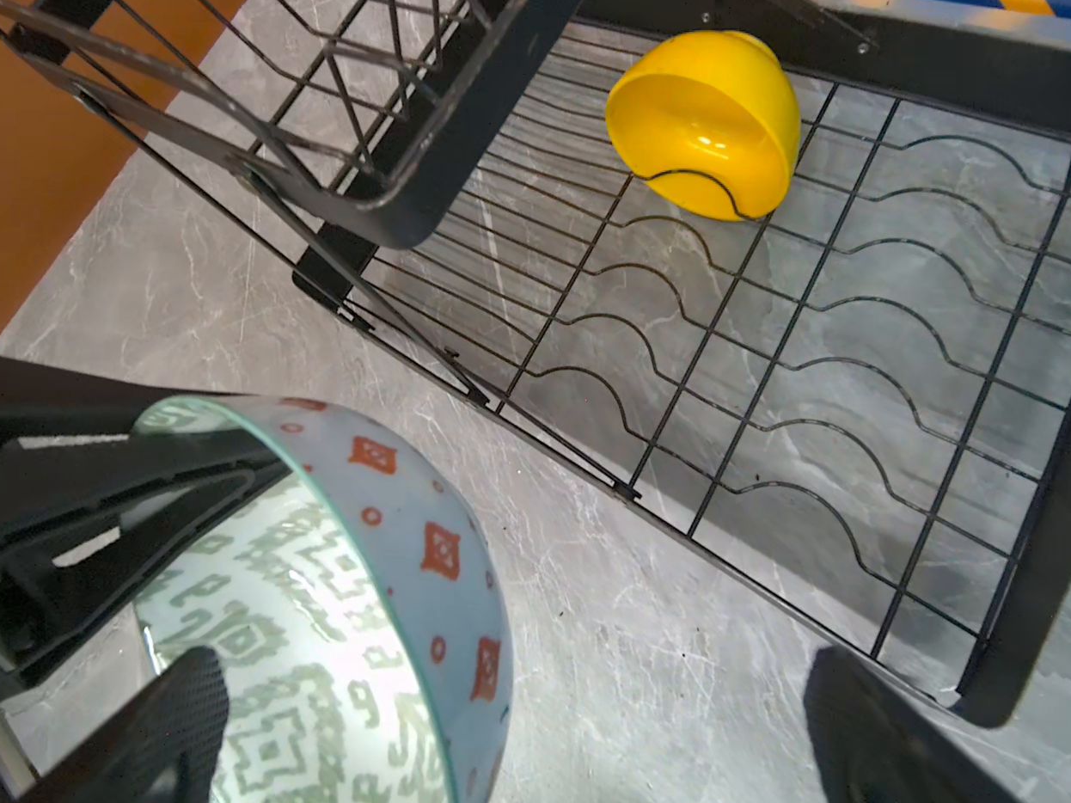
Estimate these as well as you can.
Question: Is the plain yellow bowl at (712, 117) wider than 200 mm across?
Answer: no

Question: Take the plain yellow bowl at (712, 117) as the reference point: in the frame, is the dish rack at (844, 382) up or down from it?
Answer: down

Question: Does the dish rack at (844, 382) have to shift right or left so it's in the horizontal middle of the photo?
Answer: left

